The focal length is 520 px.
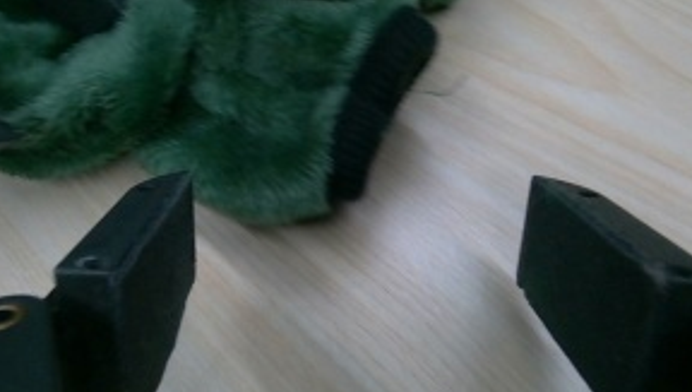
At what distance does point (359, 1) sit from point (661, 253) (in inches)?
3.37

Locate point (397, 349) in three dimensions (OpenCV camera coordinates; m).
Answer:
(0.011, 0.032, 0.112)

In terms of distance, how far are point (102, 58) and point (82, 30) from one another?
1.3cm

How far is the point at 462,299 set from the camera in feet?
0.38

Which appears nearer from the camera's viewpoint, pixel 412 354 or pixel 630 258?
pixel 630 258

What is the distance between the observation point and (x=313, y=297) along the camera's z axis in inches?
4.65

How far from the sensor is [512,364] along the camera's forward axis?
110 millimetres

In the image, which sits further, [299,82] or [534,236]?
[299,82]

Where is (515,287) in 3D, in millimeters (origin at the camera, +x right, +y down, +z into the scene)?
(36, 20, 117)

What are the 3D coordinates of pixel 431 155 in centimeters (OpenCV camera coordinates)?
(2.1, -1.0, 13.3)

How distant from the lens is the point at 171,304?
7.7cm

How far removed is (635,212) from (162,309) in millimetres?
106

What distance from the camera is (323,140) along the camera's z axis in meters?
0.11

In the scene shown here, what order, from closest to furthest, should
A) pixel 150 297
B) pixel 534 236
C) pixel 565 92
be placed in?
pixel 150 297, pixel 534 236, pixel 565 92

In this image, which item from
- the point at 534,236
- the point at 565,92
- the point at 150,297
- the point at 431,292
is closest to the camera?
the point at 150,297

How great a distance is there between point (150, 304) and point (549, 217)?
0.06m

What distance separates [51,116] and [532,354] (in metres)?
0.11

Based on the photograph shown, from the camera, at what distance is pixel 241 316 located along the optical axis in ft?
0.38

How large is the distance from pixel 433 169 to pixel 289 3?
0.05m

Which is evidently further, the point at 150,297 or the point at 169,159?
the point at 169,159

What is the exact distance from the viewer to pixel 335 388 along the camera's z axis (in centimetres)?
10.9

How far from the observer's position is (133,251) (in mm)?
62

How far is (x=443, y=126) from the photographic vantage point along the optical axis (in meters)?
0.14
